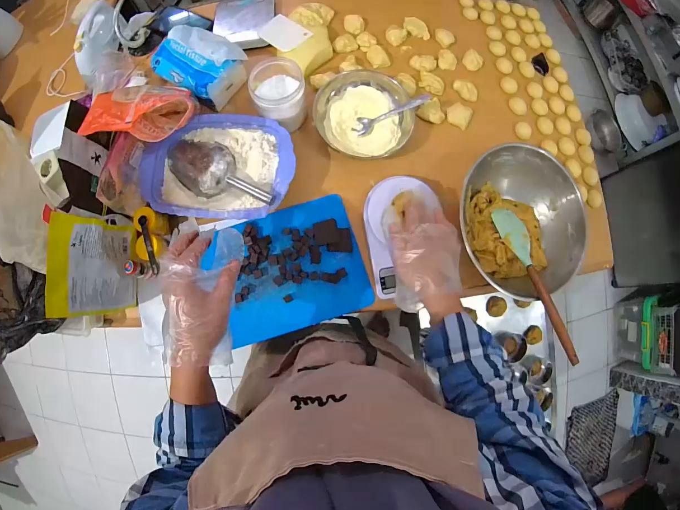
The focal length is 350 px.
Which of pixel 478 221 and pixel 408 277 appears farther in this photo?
pixel 478 221

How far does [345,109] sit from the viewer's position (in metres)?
0.580

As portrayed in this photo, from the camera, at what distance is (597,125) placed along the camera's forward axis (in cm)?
131.3

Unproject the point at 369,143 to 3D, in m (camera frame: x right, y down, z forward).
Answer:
(0.052, -0.193, 0.574)

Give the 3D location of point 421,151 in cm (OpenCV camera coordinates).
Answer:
(15.1, -19.0, 60.4)

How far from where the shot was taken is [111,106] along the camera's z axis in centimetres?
38.1

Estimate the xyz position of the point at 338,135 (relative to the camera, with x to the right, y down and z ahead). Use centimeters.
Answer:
(-0.3, -20.8, 57.4)

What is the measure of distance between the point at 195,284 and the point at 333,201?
1.035ft

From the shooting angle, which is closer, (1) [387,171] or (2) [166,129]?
(2) [166,129]

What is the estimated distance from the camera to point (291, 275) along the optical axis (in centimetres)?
56.2

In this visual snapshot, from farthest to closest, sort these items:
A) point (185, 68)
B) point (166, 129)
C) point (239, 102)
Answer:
point (239, 102), point (185, 68), point (166, 129)

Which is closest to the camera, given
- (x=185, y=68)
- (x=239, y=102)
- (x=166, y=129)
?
(x=166, y=129)

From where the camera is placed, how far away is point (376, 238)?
566 mm

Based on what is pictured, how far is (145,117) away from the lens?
16.66 inches

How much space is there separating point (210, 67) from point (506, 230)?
598mm

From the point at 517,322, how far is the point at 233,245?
79.6 centimetres

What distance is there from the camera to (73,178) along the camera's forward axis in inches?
15.91

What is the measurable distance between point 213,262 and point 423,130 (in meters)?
0.458

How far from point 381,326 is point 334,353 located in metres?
0.835

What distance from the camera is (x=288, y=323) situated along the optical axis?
55.9 cm

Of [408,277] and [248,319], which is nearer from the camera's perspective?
[408,277]

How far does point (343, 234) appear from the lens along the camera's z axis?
0.580m

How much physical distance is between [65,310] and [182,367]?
242mm
